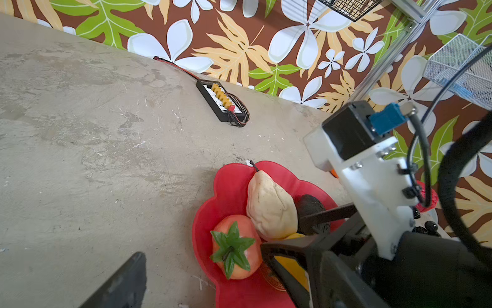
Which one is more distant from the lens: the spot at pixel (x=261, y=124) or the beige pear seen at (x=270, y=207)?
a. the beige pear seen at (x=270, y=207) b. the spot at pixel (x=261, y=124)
b
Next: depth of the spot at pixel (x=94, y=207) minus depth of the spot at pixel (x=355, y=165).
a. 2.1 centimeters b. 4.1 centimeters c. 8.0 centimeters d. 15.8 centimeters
c
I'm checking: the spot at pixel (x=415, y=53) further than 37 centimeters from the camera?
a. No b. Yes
b
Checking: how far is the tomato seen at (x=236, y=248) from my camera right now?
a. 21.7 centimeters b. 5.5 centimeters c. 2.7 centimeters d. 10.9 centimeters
a
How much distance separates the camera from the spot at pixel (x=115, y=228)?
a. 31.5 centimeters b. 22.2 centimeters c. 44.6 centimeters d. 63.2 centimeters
b
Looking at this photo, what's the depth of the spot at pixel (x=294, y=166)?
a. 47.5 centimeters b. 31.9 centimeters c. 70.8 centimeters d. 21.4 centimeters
a
